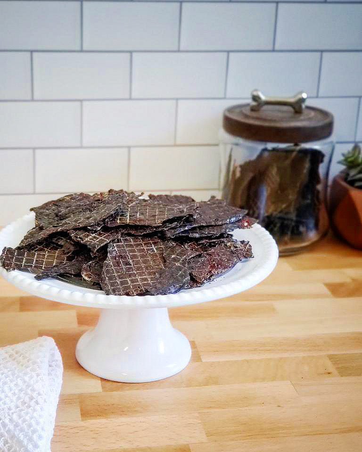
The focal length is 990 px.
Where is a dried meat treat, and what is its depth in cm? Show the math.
Location: (84, 215)
Opposite edges: (20, 244), (132, 195)
Apparent size = sqrt((132 - 20)**2 + (244 - 195)**2) = 122 px
Physical size ~ 12.3 cm
Depth = focal length * physical size / apparent size = 990 * 12.3 / 122 = 99.8 cm
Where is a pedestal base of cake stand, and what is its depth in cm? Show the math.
Location: (134, 346)
Opposite edges: (76, 347), (189, 345)
Apparent size = sqrt((189 - 76)**2 + (347 - 345)**2) = 113 px
Physical size ~ 12.0 cm
Depth = focal length * physical size / apparent size = 990 * 12.0 / 113 = 105.1 cm
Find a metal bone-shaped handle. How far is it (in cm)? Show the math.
Location: (271, 101)
Opposite edges: (251, 100), (305, 102)
Apparent size = sqrt((305 - 251)**2 + (102 - 100)**2) = 54 px
Physical size ~ 6.8 cm
Depth = focal length * physical size / apparent size = 990 * 6.8 / 54 = 124.7 cm
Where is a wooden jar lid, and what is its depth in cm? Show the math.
Location: (277, 123)
Opposite edges: (223, 121), (332, 126)
Apparent size = sqrt((332 - 223)**2 + (126 - 121)**2) = 109 px
Physical size ~ 13.8 cm
Depth = focal length * physical size / apparent size = 990 * 13.8 / 109 = 125.3 cm
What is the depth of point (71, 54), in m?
1.27
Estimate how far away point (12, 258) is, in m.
0.97
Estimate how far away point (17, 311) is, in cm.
116.0
